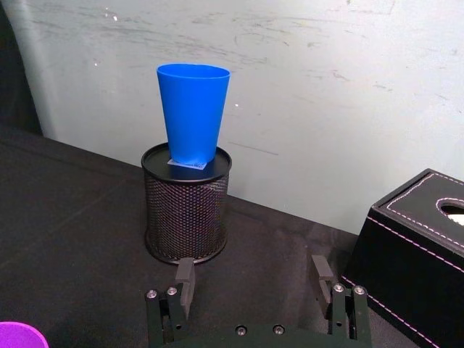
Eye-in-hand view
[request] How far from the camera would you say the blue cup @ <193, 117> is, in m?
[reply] 0.236 metres
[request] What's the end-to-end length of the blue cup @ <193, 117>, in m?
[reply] 0.094 metres
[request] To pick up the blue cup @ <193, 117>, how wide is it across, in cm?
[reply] 5.0 centimetres
